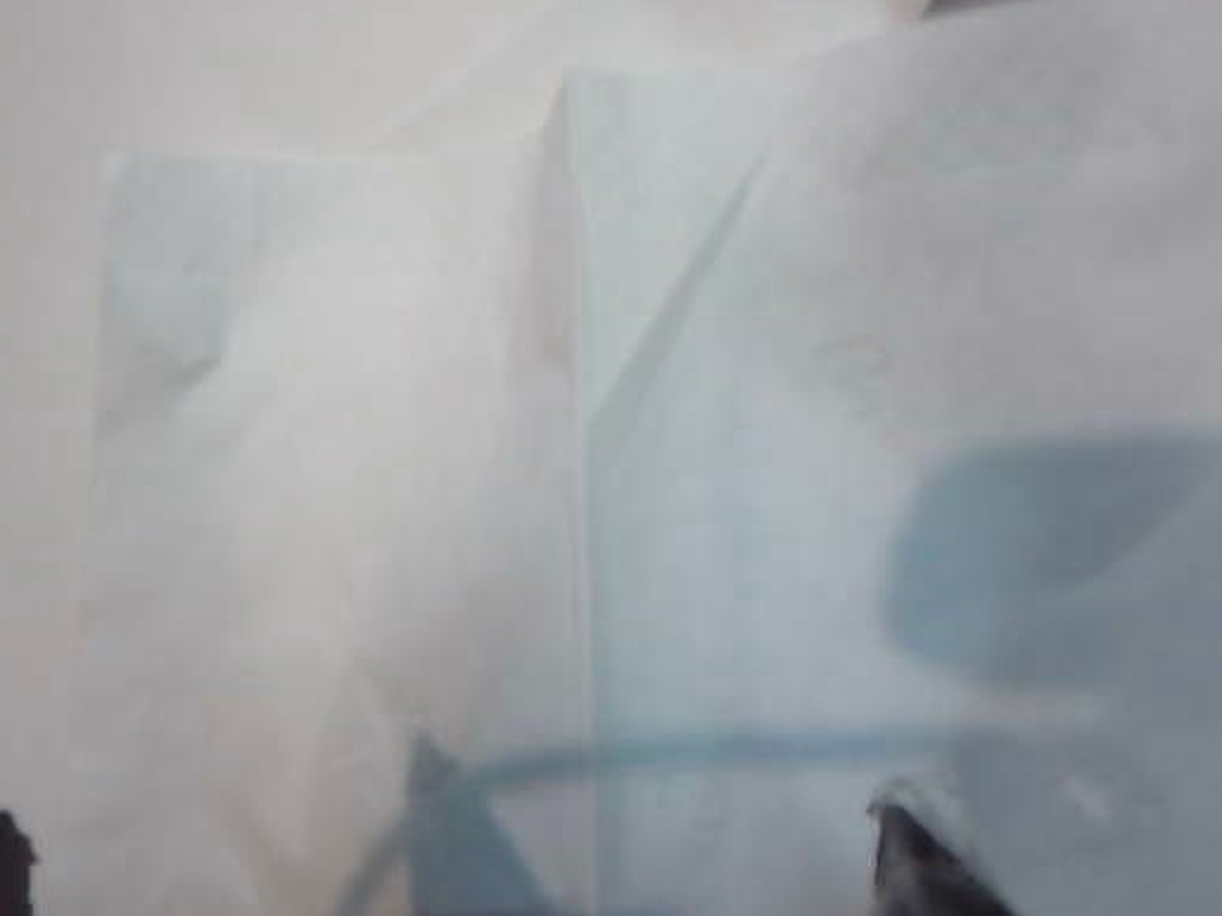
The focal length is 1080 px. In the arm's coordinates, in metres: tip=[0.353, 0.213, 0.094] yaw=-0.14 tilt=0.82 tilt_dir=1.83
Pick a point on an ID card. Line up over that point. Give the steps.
ID card: at (1066, 556)
Going straight down, the gripper lands at: (651, 757)
Error right in the image ≈ 0.052 m
Error up in the image ≈ 0.027 m
Image right, in the arm's axes = (cos(yaw), sin(yaw)) = (cos(-0.14), sin(-0.14)) = (0.990, -0.140)
Image up, in the arm's axes = (-sin(yaw), cos(yaw)) = (0.140, 0.990)
Move = error right × image right + error up × image up = 0.052 × (0.990, -0.140) + 0.027 × (0.140, 0.990) = (0.055, 0.019) m
Target = tip + move = (0.353, 0.213) + (0.055, 0.019) = (0.408, 0.232) m
Length of the move = √(0.055² + 0.019²) = 0.058 m
Lined up before the move (within 0.02 m)? 0.058 ≥ 0.02, so no
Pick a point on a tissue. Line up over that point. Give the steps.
Tissue: at (380, 459)
Going straight down, the gripper lands at: (651, 757)
Error right in the image ≈ -0.045 m
Error up in the image ≈ 0.043 m
Image right, in the arm's axes = (cos(yaw), sin(yaw)) = (cos(-0.14), sin(-0.14)) = (0.990, -0.140)
Image up, in the arm's axes = (-sin(yaw), cos(yaw)) = (0.140, 0.990)
Move = error right × image right + error up × image up = -0.045 × (0.990, -0.140) + 0.043 × (0.140, 0.990) = (-0.039, 0.049) m
Target = tip + move = (0.353, 0.213) + (-0.039, 0.049) = (0.314, 0.262) m
Length of the move = √((-0.039)² + 0.049²) = 0.063 m
Lined up before the move (within 0.02 m)? 0.063 ≥ 0.02, so no
